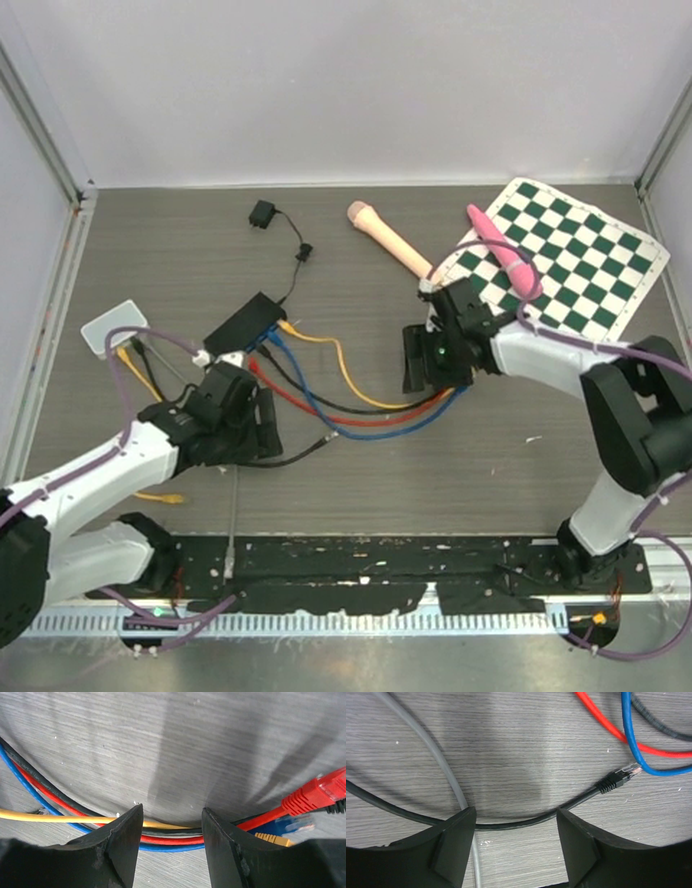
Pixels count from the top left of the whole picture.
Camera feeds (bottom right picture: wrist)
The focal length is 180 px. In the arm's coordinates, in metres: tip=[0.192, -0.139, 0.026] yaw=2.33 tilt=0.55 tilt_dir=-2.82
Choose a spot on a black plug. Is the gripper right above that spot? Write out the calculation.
Black plug: at (620, 777)
Spot straight below the gripper: (511, 804)
Error right in the picture ≈ 0.109 m
Error up in the picture ≈ 0.021 m
Picture right, in the arm's axes = (cos(yaw), sin(yaw)) = (cos(2.33), sin(2.33)) = (-0.688, 0.725)
Picture up, in the arm's axes = (-sin(yaw), cos(yaw)) = (-0.725, -0.688)
Move = error right × picture right + error up × picture up = 0.109 × (-0.688, 0.725) + 0.021 × (-0.725, -0.688) = (-0.090, 0.065) m
Target = tip + move = (0.192, -0.139) + (-0.090, 0.065) = (0.102, -0.074) m
Distance to move = √((-0.090)² + 0.065²) = 0.111 m
Lined up (within 0.02 m)? 0.111 ≥ 0.02, so no
